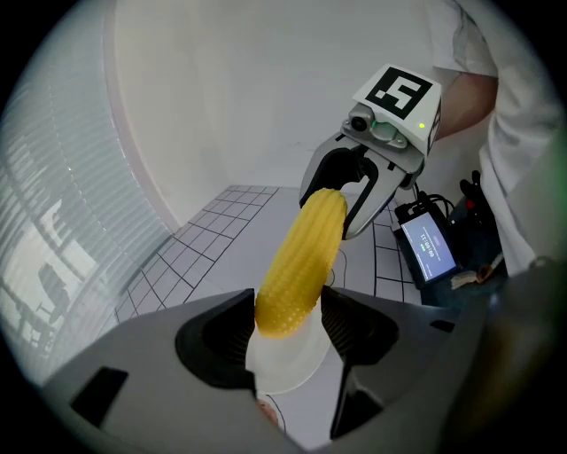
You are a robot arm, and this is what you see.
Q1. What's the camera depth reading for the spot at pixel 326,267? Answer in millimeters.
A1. 99 millimetres

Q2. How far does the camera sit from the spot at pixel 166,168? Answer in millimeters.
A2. 298 millimetres

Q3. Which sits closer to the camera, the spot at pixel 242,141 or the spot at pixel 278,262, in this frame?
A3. the spot at pixel 278,262

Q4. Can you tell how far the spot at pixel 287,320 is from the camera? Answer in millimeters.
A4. 76 millimetres

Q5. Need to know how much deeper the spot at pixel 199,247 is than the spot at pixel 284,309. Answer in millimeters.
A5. 218 millimetres

